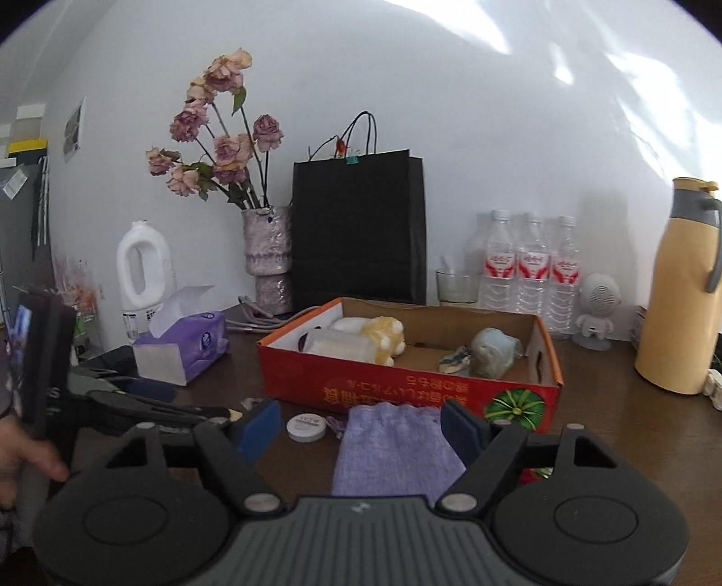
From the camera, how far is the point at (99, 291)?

Looking through the camera, the point at (99, 291) is about 1328 millimetres away.

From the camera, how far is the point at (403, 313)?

Looking through the camera, the point at (403, 313) is about 528 millimetres away.

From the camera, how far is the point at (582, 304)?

Looking through the camera, the point at (582, 304) is about 505 millimetres away.

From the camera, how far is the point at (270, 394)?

Looking through the camera, the point at (270, 394) is about 392 millimetres away.

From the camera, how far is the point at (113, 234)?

Looking through the camera, the point at (113, 234) is about 1133 millimetres away.

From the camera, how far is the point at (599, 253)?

Looking through the camera, the point at (599, 253) is about 506 millimetres away.

